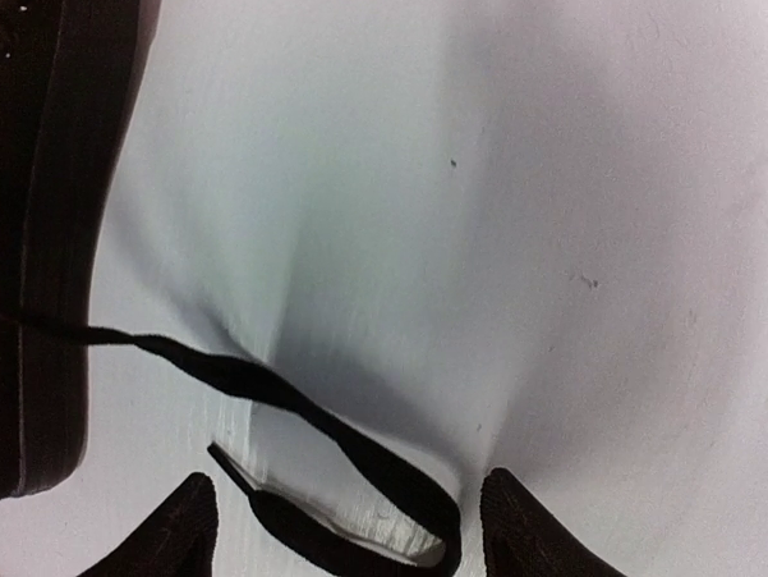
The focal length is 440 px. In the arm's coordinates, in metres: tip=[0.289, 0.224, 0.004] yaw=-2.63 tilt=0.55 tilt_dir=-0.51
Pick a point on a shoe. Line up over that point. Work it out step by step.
Shoe: at (42, 53)
Spot straight below the gripper: (371, 473)
Error right in the image ≈ -0.089 m
Error up in the image ≈ 0.115 m
Image right, in the arm's axes = (cos(yaw), sin(yaw)) = (cos(-2.63), sin(-2.63)) = (-0.872, -0.490)
Image up, in the arm's axes = (-sin(yaw), cos(yaw)) = (0.490, -0.872)
Move = error right × image right + error up × image up = -0.089 × (-0.872, -0.490) + 0.115 × (0.490, -0.872) = (0.134, -0.057) m
New position = tip + move = (0.289, 0.224) + (0.134, -0.057) = (0.423, 0.167) m
Length of the move = √(0.134² + (-0.057)²) = 0.146 m
Lined up already (within 0.02 m)? 0.146 ≥ 0.02, so no
